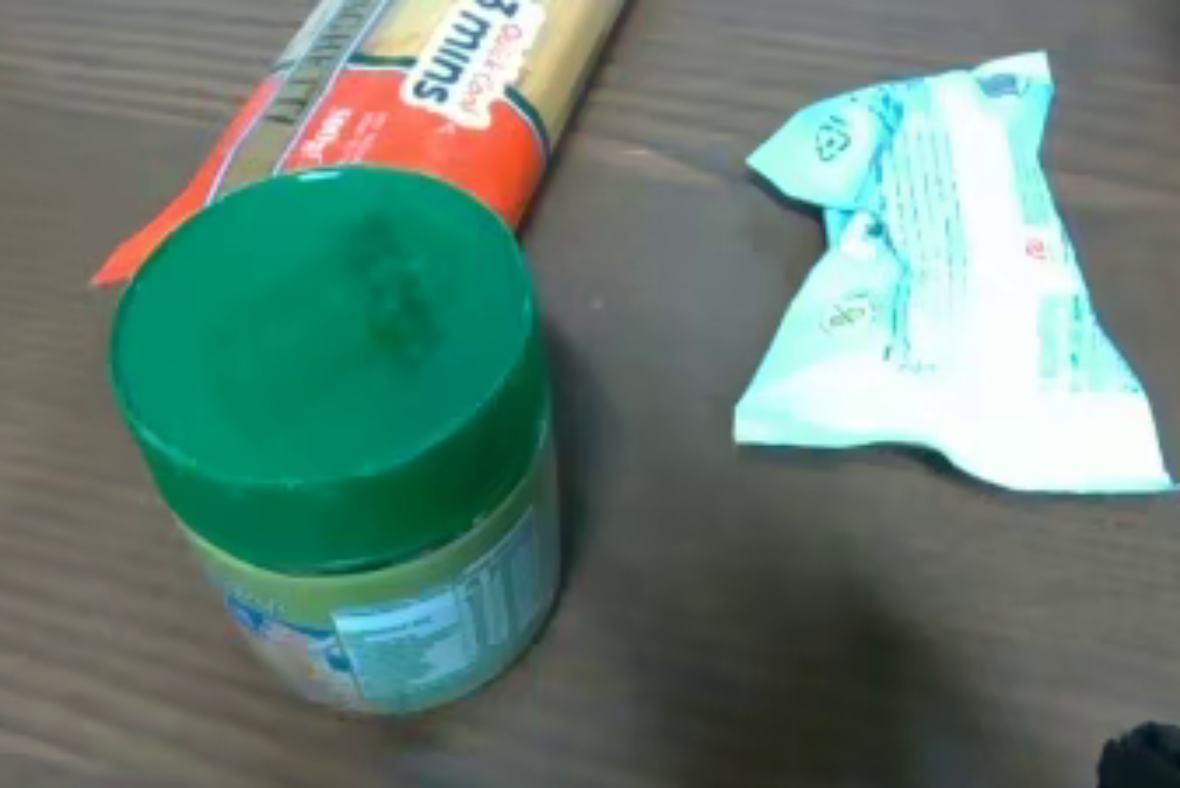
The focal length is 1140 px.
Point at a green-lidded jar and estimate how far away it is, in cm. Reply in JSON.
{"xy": [327, 330], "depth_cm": 17.1}
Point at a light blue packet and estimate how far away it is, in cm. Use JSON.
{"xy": [940, 348], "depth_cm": 22.3}
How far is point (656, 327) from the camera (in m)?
0.28
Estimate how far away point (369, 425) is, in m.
0.16
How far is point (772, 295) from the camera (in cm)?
28.1
